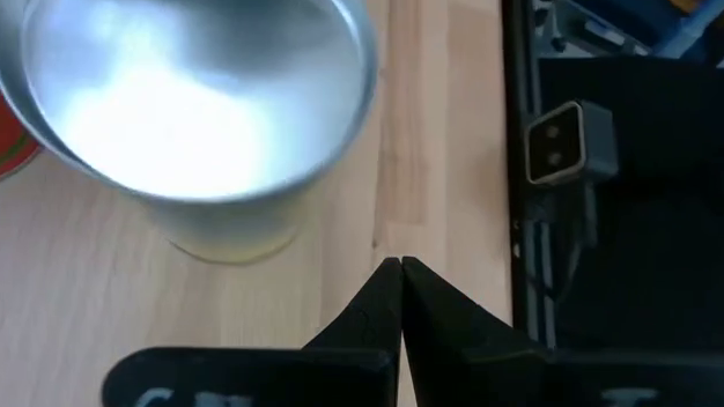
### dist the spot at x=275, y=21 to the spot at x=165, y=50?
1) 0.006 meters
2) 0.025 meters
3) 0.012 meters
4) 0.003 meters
2

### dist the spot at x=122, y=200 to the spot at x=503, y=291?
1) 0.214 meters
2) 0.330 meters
1

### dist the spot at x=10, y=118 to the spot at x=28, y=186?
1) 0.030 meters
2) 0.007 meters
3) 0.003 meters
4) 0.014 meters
1

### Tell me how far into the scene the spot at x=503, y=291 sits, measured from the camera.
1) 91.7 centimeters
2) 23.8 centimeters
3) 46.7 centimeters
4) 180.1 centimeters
2

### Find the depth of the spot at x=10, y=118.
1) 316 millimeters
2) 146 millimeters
2

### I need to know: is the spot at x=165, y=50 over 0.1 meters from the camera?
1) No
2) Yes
1

